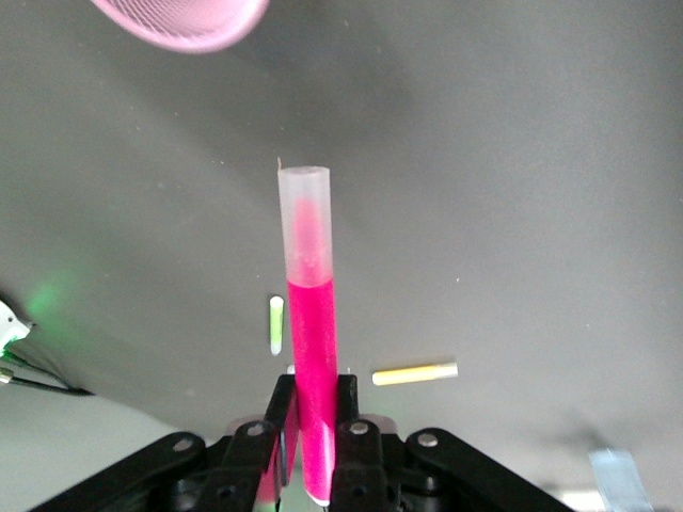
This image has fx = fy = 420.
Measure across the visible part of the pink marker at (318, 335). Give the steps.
Actual size ≈ 1.5 cm
Edges: (293, 337), (335, 335)
Size in the image = √((335 − 293)² + (337 − 335)²) = 42 px
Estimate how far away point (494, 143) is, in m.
0.32
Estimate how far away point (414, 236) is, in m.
0.41
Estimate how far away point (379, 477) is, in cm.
9.2
